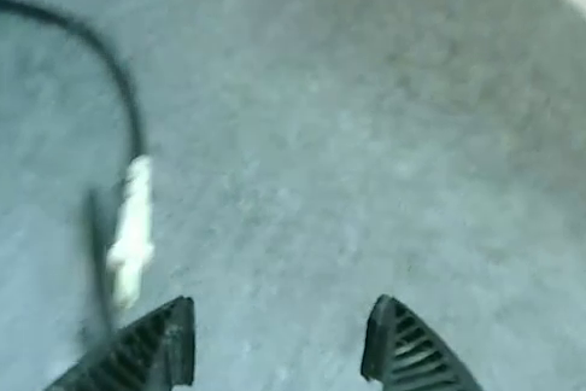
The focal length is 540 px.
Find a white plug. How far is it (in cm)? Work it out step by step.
Position in the image: (129, 255)
Opposite edges: (118, 306), (150, 167)
Apparent span = sqrt((150 - 118)^2 + (306 - 167)^2) = 143 px
Real span ≈ 5.7 cm
Distance from the camera = focal length * real span / apparent span = 540 * 5.7 / 143 = 21.5 cm
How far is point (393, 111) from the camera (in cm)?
26.0
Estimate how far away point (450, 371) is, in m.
0.100
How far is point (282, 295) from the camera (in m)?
0.232
